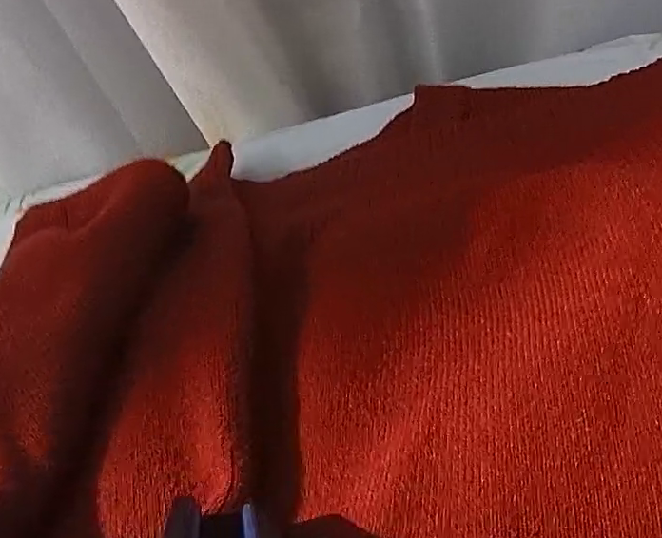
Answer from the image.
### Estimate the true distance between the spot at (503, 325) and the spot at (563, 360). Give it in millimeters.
20 mm

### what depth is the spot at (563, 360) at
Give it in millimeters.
160 mm

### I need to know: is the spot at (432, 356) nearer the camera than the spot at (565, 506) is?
no

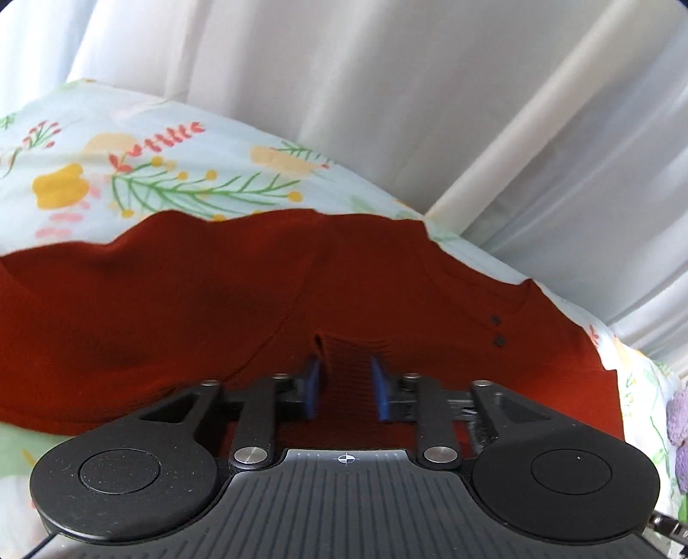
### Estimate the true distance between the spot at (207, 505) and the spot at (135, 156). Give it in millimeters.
291 mm

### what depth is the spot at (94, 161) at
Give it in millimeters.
208 mm

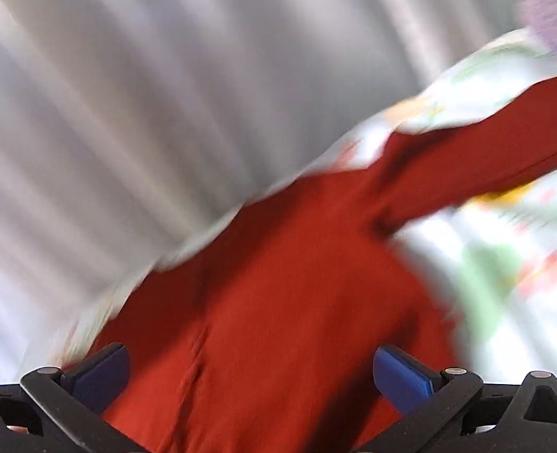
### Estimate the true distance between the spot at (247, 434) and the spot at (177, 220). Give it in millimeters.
480 mm

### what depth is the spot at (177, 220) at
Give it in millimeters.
682 mm

